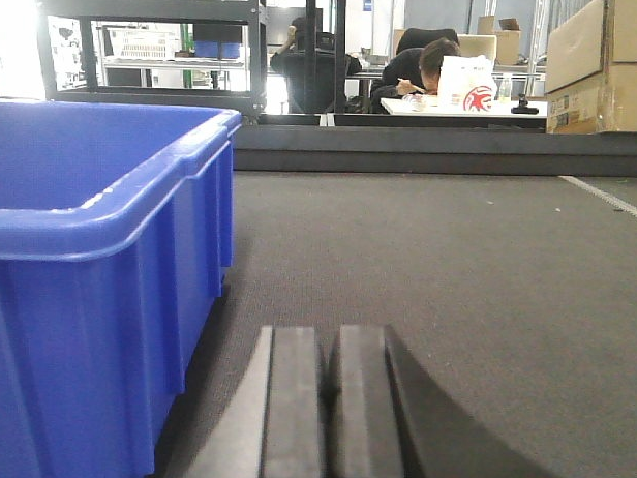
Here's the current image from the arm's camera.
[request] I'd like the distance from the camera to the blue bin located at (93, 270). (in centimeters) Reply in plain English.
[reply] The blue bin located at (93, 270) has a depth from the camera of 20.6 centimeters.
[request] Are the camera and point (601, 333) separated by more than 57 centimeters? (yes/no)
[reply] No.
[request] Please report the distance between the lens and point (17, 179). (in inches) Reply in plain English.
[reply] Point (17, 179) is at a depth of 19.9 inches.
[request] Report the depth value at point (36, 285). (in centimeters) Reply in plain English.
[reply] The estimated depth of point (36, 285) from the camera is 20.1 centimeters.
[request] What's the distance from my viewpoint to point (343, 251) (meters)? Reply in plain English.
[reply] Relative to the camera, point (343, 251) sits at a depth of 0.606 meters.
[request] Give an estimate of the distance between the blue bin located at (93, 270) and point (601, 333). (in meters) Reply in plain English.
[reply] The direct distance between the blue bin located at (93, 270) and point (601, 333) works out to 0.419 meters.
